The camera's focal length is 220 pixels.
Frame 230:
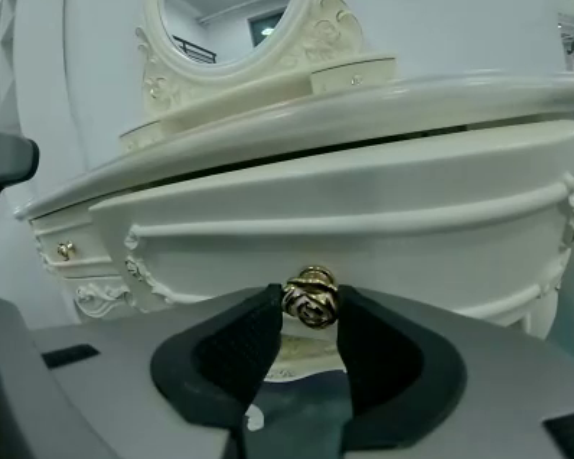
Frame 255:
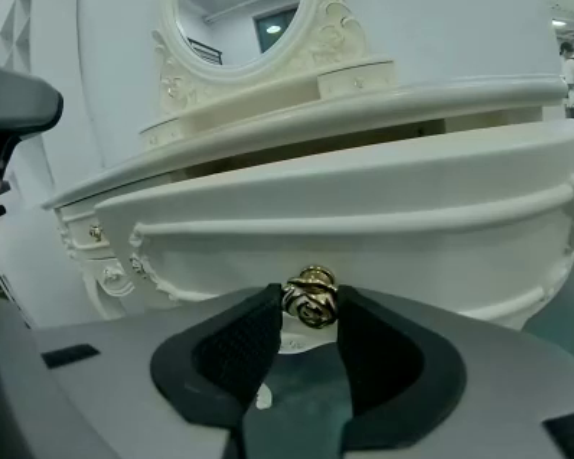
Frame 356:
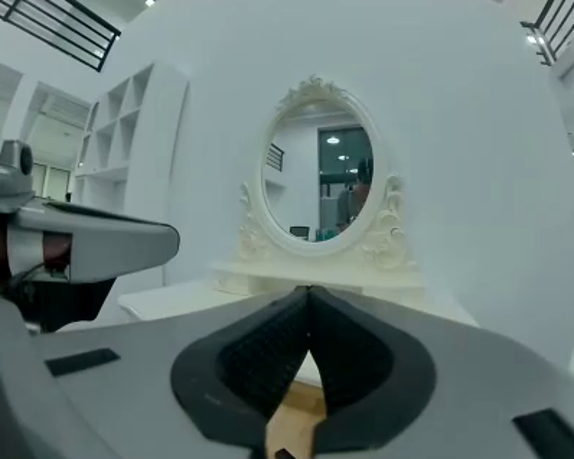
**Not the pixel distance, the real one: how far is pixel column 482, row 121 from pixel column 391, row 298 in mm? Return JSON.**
{"answer_mm": 683}

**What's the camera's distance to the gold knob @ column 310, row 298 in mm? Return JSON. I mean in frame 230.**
{"answer_mm": 106}

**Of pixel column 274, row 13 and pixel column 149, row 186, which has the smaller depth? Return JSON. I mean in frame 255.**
{"answer": "pixel column 149, row 186"}

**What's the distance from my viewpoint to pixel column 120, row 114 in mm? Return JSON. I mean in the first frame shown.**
{"answer_mm": 594}

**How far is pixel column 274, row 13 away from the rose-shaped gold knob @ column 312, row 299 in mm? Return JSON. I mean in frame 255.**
{"answer_mm": 704}

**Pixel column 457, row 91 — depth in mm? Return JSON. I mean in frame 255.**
{"answer_mm": 113}

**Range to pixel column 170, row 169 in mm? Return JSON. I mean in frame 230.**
{"answer_mm": 158}

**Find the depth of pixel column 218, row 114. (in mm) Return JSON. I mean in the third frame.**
{"answer_mm": 989}

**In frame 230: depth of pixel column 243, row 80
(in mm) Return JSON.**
{"answer_mm": 448}

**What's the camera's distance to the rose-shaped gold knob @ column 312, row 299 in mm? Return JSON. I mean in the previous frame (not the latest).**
{"answer_mm": 106}

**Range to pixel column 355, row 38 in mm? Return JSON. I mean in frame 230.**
{"answer_mm": 349}

